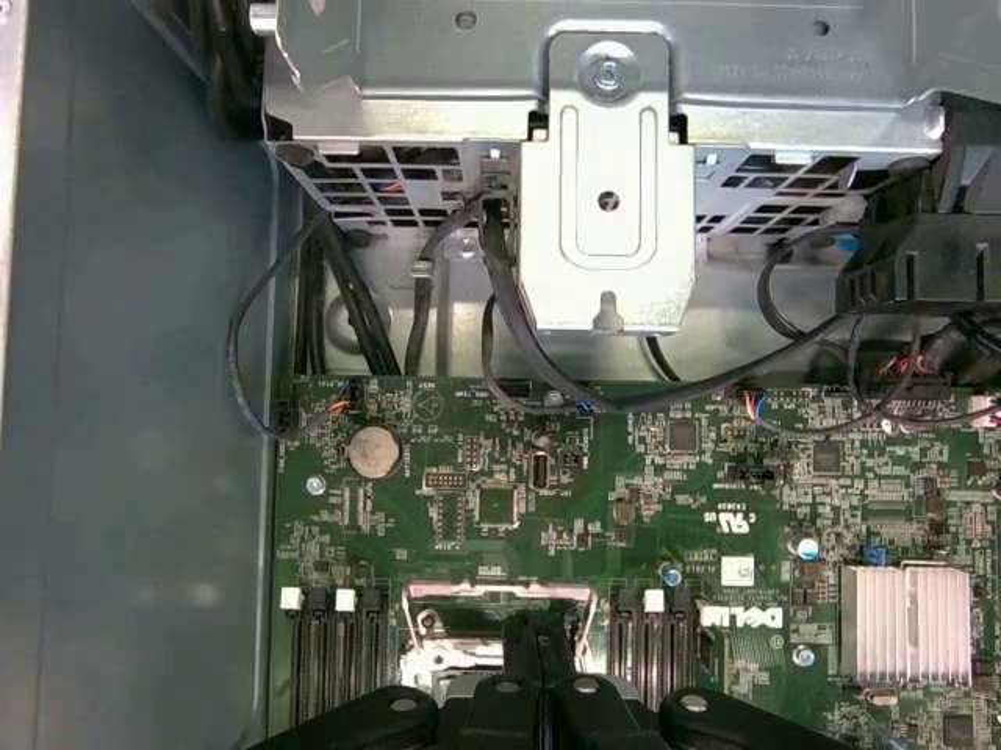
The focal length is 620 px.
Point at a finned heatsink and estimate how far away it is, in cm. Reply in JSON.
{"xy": [904, 617], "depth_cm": 23.9}
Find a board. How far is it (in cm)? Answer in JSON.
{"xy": [707, 508], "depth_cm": 24.8}
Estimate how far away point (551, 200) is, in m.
0.171
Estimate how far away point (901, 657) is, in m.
0.237
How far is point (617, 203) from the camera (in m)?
0.173
